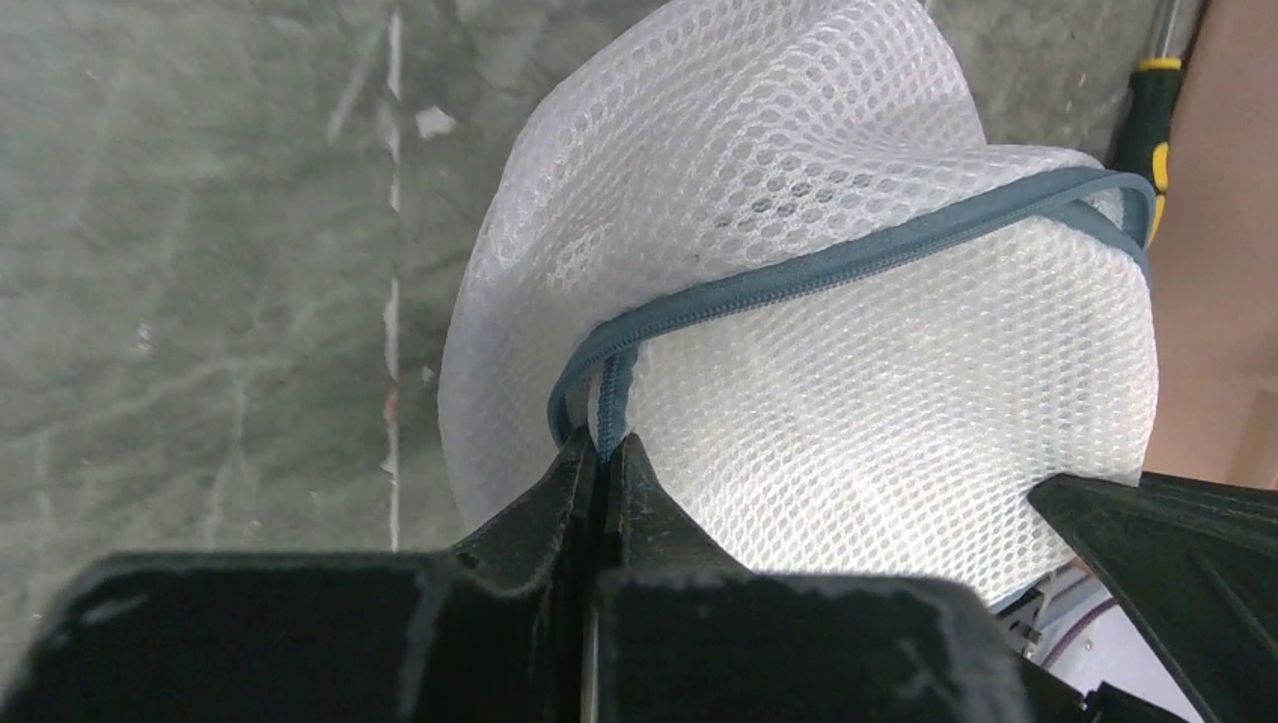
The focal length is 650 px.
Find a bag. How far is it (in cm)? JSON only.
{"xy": [810, 286], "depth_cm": 11.5}
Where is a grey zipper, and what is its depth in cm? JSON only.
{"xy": [1049, 195], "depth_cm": 12.4}
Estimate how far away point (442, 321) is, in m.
0.163
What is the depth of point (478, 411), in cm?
14.8
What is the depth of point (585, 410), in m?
0.131
